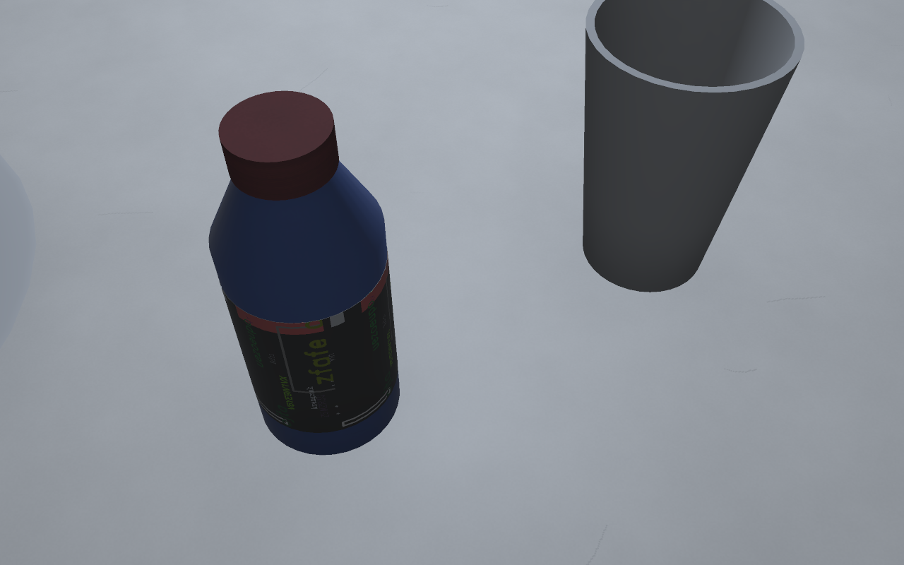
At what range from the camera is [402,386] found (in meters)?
0.316

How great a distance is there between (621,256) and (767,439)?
8.7cm

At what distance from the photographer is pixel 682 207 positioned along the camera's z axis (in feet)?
0.995

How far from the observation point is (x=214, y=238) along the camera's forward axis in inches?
9.46

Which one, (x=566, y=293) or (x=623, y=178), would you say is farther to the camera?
(x=566, y=293)

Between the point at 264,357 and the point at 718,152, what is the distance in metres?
0.163

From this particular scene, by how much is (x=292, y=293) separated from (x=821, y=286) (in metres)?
0.229

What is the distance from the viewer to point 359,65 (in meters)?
0.455

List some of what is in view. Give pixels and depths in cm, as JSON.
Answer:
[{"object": "cup", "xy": [672, 131], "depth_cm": 27.4}]

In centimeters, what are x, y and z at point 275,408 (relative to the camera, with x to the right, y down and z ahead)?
(-5.9, 4.2, 28.1)

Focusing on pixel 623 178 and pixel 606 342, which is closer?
pixel 623 178

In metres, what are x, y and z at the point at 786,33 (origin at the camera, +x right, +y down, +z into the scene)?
(0.114, -0.085, 0.286)

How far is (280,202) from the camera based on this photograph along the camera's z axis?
222 millimetres

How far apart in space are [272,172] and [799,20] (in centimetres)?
38.4

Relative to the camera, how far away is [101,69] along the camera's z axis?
45.3 centimetres

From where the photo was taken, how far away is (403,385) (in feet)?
1.038

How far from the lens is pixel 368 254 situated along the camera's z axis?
0.240 metres

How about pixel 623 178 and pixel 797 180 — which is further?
pixel 797 180
